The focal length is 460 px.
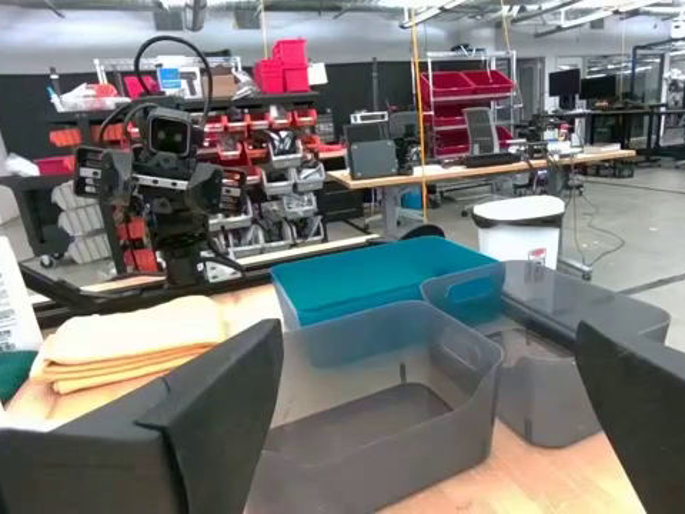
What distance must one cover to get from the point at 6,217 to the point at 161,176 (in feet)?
16.709

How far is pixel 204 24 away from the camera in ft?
15.348

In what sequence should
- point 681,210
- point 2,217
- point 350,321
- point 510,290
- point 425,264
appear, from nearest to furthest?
point 350,321
point 510,290
point 425,264
point 681,210
point 2,217

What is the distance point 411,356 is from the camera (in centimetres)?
42.5

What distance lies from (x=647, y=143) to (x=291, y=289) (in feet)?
19.642

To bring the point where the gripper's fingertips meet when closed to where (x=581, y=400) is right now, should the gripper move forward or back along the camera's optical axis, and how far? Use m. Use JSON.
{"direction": "forward", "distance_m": 0.211}

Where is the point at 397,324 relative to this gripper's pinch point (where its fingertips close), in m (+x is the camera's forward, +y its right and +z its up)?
(0.309, 0.029, -0.042)

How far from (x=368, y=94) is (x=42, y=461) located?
5173 millimetres

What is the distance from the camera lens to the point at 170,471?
2.52 inches

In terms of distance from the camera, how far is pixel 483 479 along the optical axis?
0.307 metres

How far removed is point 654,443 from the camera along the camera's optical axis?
0.242 ft

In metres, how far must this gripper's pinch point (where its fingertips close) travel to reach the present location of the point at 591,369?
0.035

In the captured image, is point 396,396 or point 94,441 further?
point 396,396

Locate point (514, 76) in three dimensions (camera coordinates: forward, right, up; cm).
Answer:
(485.6, 187.0, 196.3)

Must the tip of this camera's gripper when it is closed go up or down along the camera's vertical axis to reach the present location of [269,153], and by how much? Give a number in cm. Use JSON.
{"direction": "up", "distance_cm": 54.2}

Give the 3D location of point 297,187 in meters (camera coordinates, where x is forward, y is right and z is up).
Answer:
(2.415, -0.224, 0.355)

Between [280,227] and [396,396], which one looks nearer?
[396,396]

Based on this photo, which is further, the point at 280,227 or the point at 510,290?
the point at 280,227

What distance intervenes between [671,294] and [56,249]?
3848 millimetres

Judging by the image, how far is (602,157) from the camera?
2507mm

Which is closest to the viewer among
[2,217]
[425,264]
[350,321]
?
[350,321]

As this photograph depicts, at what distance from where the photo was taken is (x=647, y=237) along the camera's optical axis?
333.1cm

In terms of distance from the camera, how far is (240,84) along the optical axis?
260.6 cm

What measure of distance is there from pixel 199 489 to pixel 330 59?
5155 mm

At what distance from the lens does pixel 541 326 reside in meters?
0.471

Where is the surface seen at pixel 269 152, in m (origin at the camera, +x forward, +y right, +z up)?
(2.384, -0.364, 0.529)

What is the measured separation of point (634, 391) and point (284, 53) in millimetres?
2603
